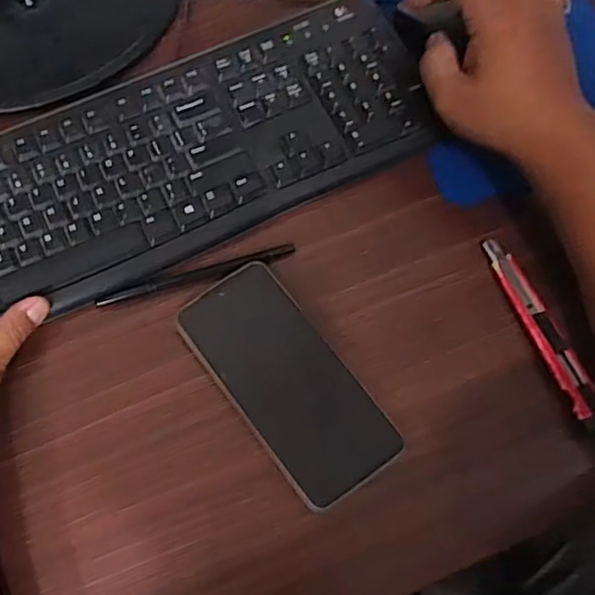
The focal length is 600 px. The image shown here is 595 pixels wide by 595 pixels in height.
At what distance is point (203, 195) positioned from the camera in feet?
1.45

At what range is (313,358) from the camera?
0.41 meters

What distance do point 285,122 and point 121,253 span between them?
0.523 ft

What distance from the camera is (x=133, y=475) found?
1.258ft

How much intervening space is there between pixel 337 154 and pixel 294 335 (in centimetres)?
14.5

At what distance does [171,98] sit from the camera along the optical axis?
18.57 inches

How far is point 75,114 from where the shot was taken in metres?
0.46

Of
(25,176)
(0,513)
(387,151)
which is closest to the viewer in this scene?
(0,513)

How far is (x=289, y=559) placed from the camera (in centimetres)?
36.9

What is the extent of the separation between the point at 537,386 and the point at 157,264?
0.27 m

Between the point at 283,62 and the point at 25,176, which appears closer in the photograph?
the point at 25,176

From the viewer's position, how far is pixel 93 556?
0.36 m

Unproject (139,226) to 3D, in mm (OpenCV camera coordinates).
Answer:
(-116, -51, 430)

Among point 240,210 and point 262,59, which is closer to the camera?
point 240,210

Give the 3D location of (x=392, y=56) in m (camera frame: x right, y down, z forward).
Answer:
(0.067, -0.182, 0.505)

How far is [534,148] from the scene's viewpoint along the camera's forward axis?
43.6 cm

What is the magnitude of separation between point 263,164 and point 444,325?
17.5cm

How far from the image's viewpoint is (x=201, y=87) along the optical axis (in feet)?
1.57

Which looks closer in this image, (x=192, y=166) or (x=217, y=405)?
(x=217, y=405)

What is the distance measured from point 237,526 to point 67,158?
293mm

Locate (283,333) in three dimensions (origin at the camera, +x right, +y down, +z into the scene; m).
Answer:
(-0.012, 0.026, 0.415)

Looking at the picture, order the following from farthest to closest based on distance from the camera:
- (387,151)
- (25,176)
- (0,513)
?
(387,151) > (25,176) > (0,513)

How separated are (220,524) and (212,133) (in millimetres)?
284
